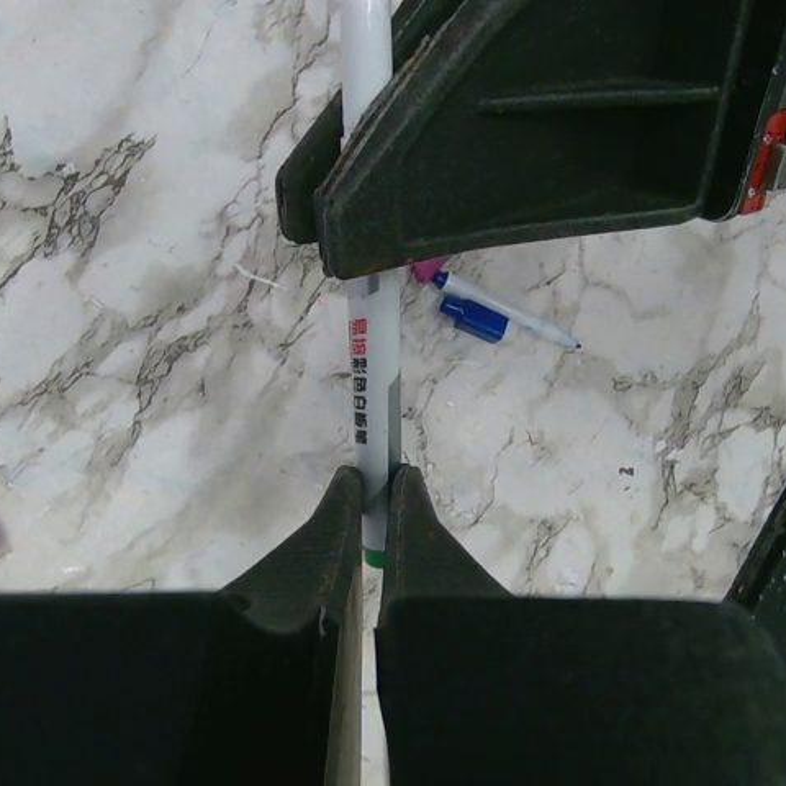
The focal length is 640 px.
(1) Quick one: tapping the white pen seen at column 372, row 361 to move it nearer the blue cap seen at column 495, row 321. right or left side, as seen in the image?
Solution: Left
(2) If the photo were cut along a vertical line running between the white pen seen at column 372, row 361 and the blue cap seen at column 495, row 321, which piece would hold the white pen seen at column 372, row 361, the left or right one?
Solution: Left
